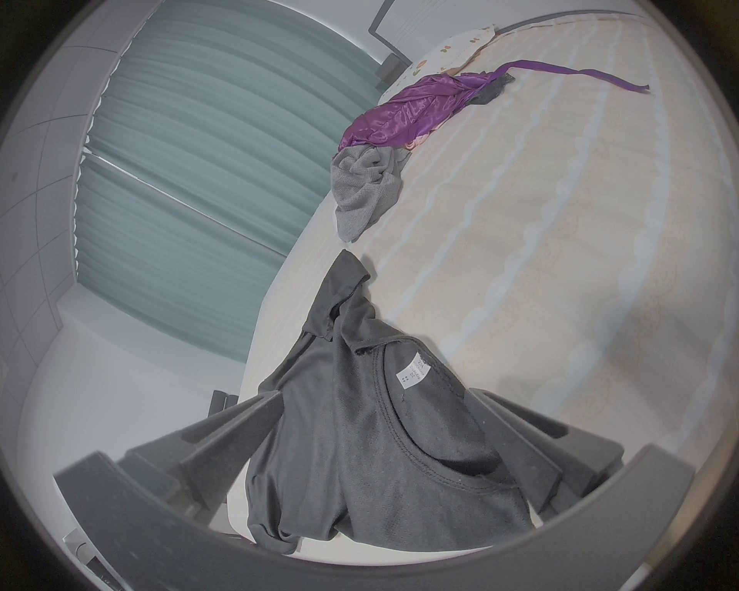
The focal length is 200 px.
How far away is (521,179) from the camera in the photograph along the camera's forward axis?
0.471 feet

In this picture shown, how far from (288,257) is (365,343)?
1.212 meters

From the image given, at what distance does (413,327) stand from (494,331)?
7.9 cm

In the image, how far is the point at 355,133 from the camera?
0.353 m

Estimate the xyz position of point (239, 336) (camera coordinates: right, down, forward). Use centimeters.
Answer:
(-150.6, 46.8, 204.3)

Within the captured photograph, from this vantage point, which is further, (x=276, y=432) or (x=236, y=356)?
(x=236, y=356)

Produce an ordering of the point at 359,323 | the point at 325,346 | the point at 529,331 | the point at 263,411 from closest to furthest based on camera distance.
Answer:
the point at 263,411 → the point at 529,331 → the point at 359,323 → the point at 325,346

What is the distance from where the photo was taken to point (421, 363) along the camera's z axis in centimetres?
16.2

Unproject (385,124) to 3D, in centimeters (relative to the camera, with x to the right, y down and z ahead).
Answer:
(3.7, -37.8, 35.5)

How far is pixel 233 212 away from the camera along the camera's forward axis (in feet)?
4.362

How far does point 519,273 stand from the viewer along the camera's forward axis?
12.5 cm

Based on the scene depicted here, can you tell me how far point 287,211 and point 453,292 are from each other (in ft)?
5.306

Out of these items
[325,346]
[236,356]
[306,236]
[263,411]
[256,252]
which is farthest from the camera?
[236,356]

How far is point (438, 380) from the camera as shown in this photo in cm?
14.3

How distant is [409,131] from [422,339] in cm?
43.9

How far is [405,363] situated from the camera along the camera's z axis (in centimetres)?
17.4

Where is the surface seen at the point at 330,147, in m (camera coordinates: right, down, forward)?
(-0.284, -1.094, 1.244)

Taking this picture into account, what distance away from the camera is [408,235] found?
0.255m

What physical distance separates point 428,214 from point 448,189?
0.041m

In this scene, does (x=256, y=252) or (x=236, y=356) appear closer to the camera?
(x=256, y=252)

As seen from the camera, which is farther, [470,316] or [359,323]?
[359,323]

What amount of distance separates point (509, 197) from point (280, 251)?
175.7 cm

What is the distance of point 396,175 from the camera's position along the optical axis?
36.1cm
